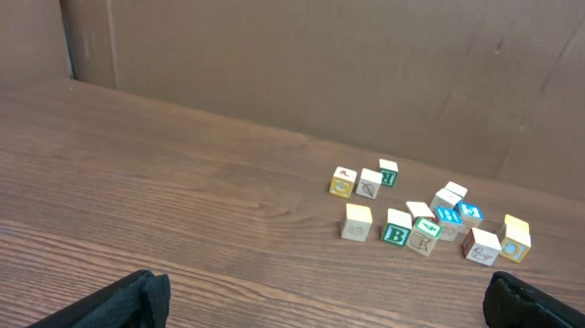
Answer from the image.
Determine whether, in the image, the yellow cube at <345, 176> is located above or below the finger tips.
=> above
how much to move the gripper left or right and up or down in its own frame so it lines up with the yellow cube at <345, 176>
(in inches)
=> 1.7 in to the right; 4.9 in down
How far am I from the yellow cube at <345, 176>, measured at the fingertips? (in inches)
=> 14.2 in
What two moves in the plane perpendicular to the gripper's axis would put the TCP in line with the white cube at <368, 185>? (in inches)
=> 3.0 in to the right; 5.6 in down
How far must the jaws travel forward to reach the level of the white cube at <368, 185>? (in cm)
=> 33.8 cm
